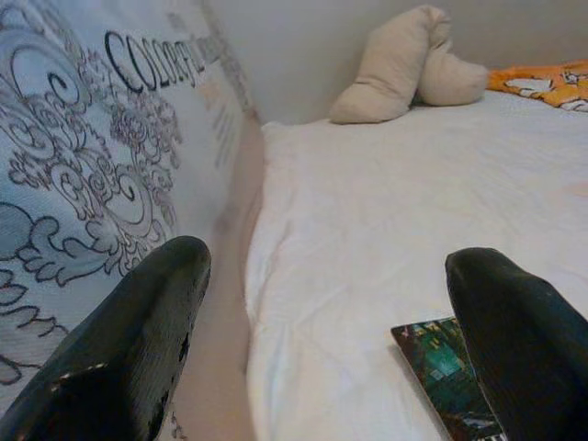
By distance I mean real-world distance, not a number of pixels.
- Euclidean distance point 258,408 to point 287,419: 2.7 centimetres
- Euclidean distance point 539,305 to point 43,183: 21.3 centimetres
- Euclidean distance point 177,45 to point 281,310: 42.5 centimetres
